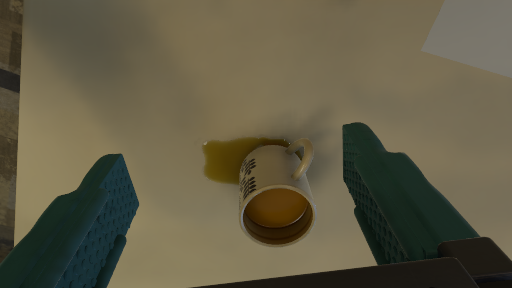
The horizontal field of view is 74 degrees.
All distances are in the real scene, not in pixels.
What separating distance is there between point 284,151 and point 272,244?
106 millimetres

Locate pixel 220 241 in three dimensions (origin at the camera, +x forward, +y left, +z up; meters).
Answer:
(0.492, 0.051, -0.141)

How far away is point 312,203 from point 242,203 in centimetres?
7.0

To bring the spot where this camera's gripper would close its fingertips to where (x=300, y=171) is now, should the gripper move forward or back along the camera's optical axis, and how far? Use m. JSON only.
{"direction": "forward", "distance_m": 0.188}

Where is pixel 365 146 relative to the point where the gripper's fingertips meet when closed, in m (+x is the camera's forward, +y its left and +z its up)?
(-0.027, -0.049, 0.009)

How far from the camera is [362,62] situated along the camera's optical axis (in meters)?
0.384

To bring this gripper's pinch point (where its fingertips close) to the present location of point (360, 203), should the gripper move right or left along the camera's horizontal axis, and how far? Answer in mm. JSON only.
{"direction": "right", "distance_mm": 49}

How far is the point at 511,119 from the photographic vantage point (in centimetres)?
42.0

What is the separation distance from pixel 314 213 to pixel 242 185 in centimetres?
8.3

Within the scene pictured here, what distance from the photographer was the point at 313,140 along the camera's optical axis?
1.394 feet

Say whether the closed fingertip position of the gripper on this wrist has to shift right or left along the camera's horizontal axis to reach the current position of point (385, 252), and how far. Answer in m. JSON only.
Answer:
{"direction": "right", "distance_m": 0.050}

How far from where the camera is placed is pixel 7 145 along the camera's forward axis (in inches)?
58.43

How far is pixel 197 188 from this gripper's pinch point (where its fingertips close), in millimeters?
310

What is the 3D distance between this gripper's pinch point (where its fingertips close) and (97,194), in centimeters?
5.8

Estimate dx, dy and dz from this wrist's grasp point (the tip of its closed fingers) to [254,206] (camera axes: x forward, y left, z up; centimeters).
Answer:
(22.6, -0.7, -5.9)

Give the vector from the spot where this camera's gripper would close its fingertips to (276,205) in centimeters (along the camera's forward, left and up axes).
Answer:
(22.6, -3.2, -5.8)

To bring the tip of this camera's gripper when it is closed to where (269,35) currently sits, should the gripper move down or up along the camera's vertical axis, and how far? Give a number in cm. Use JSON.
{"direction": "up", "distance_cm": 12.7}

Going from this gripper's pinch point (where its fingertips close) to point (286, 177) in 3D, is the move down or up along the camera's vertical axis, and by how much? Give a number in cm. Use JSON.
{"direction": "down", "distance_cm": 2.4}

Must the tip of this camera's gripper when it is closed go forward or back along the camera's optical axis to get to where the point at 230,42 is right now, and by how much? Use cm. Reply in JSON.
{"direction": "forward", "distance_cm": 21.6}

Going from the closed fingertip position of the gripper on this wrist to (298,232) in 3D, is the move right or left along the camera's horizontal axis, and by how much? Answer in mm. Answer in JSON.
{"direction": "right", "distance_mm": 55}
